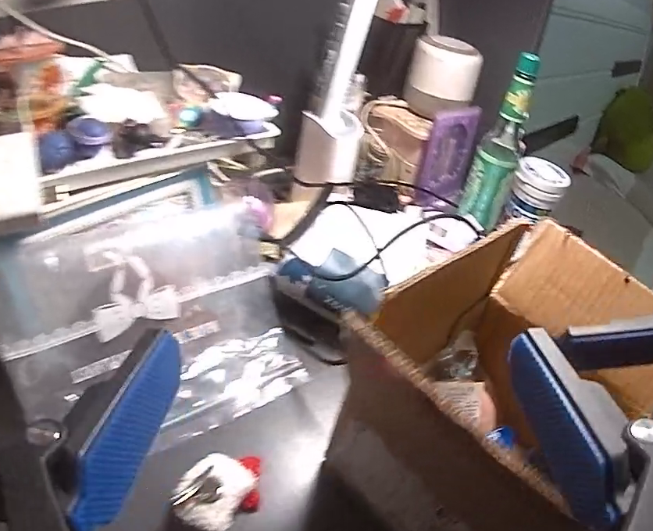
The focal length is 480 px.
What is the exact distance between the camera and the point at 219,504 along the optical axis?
0.919 ft

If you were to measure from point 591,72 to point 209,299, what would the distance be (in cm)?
115.7

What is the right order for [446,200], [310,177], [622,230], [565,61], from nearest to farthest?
[310,177] → [446,200] → [565,61] → [622,230]

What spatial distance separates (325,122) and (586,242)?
0.742m

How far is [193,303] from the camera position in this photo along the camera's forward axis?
36.3cm

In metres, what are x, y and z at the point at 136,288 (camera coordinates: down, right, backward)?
(0.020, -0.139, -0.333)

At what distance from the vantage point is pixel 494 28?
0.553 meters

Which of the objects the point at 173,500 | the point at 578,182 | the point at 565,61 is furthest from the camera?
the point at 578,182

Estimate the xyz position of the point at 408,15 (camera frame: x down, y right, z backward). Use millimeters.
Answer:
(-327, 108, -562)

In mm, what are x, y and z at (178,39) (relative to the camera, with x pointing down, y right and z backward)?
(-240, -164, -460)

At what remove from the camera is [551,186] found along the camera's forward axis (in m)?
0.556

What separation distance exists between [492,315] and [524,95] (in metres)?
0.252

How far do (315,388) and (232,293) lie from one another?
0.104 metres

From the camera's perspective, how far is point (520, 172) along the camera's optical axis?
574 millimetres

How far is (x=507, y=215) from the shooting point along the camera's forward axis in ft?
1.996

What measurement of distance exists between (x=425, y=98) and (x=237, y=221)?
1.071ft

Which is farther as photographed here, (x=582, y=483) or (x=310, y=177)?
(x=310, y=177)

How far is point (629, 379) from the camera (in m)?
0.275

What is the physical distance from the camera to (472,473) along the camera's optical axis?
194 millimetres

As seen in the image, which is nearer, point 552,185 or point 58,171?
point 58,171

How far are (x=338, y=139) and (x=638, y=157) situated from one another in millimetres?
1345

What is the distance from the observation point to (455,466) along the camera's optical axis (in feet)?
0.669

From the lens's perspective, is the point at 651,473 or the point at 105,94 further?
the point at 105,94
